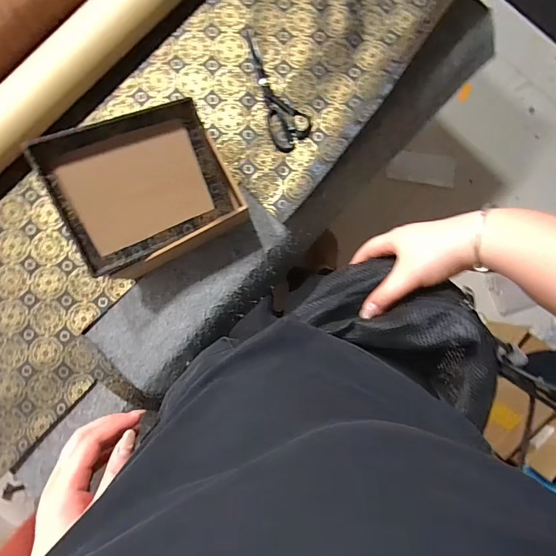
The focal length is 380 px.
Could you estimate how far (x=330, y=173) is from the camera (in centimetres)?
72.1

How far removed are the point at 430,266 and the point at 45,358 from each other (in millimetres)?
710

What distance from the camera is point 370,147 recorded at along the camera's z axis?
752 mm

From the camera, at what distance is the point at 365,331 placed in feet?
1.307

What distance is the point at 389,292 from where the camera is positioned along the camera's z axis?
393mm

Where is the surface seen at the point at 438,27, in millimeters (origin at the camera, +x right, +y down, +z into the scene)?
(291, -455, 699)

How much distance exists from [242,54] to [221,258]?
1.301ft

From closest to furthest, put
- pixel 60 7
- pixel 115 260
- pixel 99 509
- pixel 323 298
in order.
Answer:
pixel 99 509 → pixel 323 298 → pixel 115 260 → pixel 60 7

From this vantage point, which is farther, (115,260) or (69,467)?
(115,260)

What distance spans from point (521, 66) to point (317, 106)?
4.282ft

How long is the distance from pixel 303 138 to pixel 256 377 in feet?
1.844

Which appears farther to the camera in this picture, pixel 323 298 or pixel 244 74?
pixel 244 74

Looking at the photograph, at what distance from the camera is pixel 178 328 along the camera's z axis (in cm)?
73.6

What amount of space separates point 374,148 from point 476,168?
90.7 cm

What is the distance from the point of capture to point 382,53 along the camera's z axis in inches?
29.35

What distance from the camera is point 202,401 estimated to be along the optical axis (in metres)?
0.298

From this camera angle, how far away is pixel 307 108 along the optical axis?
2.455ft

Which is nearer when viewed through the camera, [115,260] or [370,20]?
[115,260]

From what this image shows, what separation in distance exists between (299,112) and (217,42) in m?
0.207

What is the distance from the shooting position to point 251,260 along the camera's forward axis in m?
0.743

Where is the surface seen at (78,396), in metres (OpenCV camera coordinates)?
(-0.378, 0.224, 0.729)

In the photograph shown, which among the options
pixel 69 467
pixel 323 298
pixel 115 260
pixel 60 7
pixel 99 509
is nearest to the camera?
pixel 99 509

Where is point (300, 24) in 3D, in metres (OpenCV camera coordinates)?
(0.044, -0.496, 0.752)
